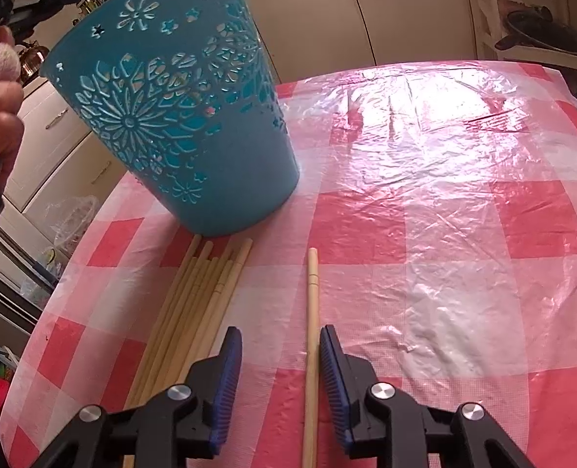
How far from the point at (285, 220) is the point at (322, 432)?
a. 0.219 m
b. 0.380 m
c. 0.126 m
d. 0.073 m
c.

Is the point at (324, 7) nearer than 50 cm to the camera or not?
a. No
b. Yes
a.

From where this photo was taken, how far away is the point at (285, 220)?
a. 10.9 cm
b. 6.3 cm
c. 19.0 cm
c.

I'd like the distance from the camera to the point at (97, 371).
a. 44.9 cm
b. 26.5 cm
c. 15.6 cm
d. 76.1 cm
c.

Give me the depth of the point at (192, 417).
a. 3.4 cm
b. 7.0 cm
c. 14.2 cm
b.

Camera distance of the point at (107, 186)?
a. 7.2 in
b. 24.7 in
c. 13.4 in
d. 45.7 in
d.

